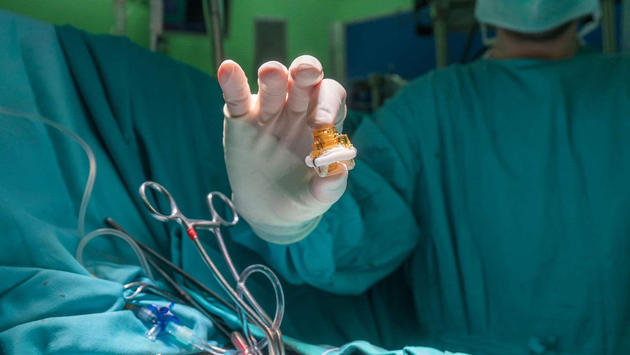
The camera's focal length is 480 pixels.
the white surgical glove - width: 11 centimeters
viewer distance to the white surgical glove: 47 centimeters
